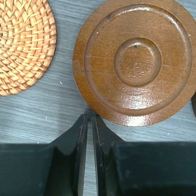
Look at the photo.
Give the along-axis distance from the fingertip plane to the wooden coaster located at (139, 60).
The wooden coaster located at (139, 60): 2.9cm.

Left or right of the gripper: the wooden coaster located at (139, 60)?
I'm going with right.

